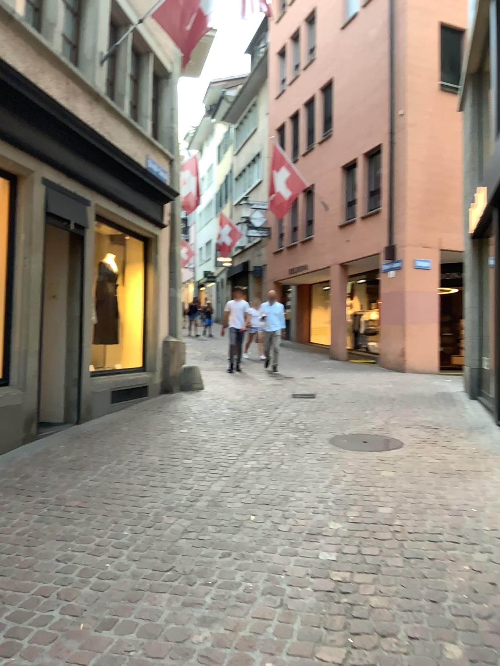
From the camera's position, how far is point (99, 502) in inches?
147

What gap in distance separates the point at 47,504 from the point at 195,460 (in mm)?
1419

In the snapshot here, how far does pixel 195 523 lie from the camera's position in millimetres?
3391

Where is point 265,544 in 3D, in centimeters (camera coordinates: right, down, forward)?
(9, 121, 308)

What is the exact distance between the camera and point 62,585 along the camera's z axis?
8.59 feet

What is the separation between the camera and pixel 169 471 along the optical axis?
4473mm

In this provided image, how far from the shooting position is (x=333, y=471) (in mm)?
4414

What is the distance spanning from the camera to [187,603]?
2461 mm

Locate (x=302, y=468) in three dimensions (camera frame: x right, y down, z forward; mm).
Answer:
(431, 1157, 4508)

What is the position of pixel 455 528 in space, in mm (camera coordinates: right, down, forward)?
(1199, 1175, 3223)

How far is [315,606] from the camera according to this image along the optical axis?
7.95ft

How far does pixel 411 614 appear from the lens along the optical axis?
235 cm

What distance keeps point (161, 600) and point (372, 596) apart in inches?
37.2

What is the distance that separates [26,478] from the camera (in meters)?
4.17

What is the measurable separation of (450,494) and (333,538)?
3.66ft
